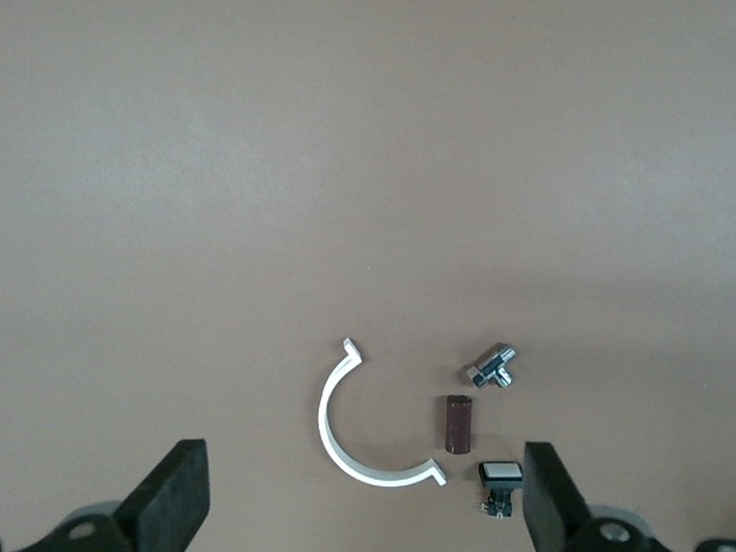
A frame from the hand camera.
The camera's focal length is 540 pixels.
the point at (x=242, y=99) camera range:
59 cm
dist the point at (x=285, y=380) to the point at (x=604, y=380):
37 cm
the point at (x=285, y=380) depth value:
63 cm
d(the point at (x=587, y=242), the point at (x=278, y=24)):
42 cm
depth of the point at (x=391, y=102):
59 cm
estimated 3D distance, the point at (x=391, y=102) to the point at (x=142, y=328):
38 cm
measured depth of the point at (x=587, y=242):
61 cm
